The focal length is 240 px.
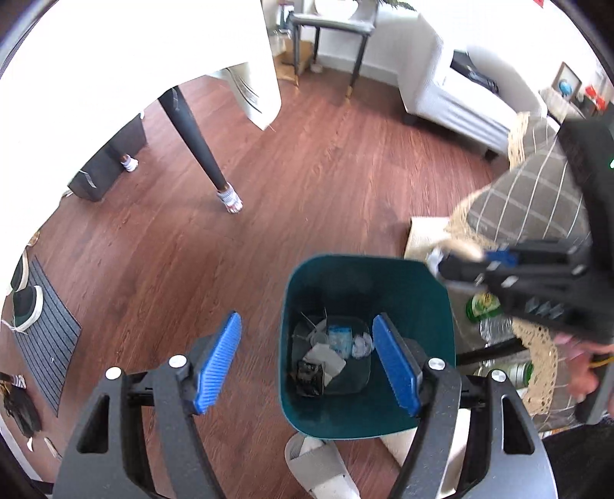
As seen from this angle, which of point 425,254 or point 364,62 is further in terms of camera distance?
point 364,62

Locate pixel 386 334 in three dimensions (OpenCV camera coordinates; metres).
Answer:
(0.037, 0.037, 0.099)

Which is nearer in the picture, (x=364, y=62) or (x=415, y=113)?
(x=415, y=113)

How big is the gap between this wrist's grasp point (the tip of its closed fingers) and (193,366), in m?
0.07

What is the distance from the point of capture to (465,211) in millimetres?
285

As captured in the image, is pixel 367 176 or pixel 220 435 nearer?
pixel 220 435

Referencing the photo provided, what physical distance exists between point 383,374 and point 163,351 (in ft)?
1.69

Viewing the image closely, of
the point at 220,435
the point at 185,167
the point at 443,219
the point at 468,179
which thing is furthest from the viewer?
the point at 468,179

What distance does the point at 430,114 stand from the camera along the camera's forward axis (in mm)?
831

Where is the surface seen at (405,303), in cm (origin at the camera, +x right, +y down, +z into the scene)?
(17.1, 8.4, 37.2)

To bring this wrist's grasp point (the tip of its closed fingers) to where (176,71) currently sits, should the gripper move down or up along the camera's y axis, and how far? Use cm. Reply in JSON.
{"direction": "up", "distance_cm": 25.3}

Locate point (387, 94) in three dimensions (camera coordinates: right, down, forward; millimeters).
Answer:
(500, -978, 1135)

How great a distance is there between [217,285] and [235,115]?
77.8 centimetres

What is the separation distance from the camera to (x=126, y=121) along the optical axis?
163 millimetres

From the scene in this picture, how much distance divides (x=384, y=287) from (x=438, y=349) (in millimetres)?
139

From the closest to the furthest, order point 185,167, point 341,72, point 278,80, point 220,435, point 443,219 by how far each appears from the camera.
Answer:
1. point 220,435
2. point 443,219
3. point 185,167
4. point 278,80
5. point 341,72

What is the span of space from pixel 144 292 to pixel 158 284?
5.1cm

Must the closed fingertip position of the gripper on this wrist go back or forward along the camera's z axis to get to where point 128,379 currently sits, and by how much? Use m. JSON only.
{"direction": "back", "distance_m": 0.069}

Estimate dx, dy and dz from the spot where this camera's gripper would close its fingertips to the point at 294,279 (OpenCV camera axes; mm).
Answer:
(-12, -4, 157)

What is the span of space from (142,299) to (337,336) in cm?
50.8

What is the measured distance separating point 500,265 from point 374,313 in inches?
15.34

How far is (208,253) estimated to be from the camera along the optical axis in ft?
1.94

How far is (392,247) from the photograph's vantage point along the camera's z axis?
0.65 m

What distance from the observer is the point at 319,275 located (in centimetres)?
33.0

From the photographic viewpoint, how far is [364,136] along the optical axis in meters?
0.88

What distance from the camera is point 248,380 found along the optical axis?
0.47 m

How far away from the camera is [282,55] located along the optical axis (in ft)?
3.67
